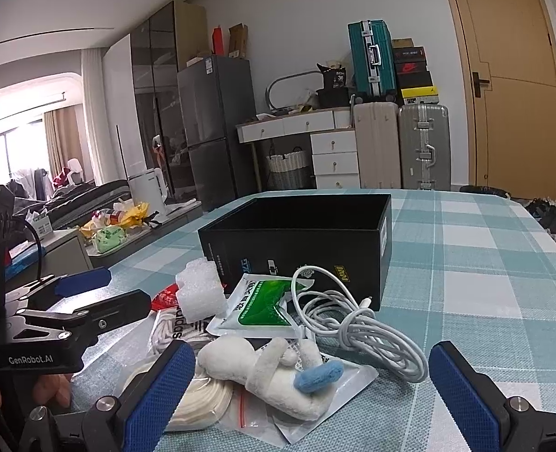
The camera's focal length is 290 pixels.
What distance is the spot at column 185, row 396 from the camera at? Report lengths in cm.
14.7 cm.
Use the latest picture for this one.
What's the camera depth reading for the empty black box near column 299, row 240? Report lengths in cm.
23.6 cm.
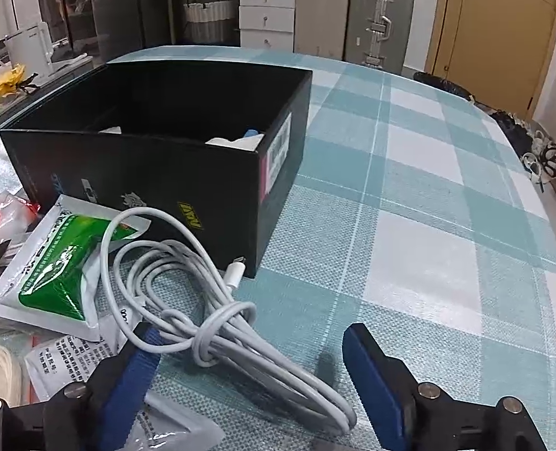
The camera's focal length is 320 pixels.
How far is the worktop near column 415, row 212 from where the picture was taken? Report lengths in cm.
20.9 cm.
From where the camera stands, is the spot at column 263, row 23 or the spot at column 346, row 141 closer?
The spot at column 346, row 141.
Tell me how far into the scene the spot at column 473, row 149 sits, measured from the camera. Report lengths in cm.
30.1 cm.
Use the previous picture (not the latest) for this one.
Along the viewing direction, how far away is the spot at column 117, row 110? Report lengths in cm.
295.9 cm.
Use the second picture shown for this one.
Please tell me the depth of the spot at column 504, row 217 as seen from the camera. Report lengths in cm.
22.0 cm.
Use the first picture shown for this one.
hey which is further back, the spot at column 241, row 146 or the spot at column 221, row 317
The spot at column 241, row 146.
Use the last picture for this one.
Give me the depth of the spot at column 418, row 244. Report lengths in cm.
18.8 cm.
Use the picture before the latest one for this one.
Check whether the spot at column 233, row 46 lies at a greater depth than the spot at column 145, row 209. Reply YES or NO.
YES.
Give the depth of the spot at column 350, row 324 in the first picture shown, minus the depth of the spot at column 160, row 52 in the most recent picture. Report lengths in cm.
-33.9 cm.
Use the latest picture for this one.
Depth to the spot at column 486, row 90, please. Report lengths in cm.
177.4 cm.
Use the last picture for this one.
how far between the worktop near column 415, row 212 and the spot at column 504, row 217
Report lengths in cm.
9.9 cm.
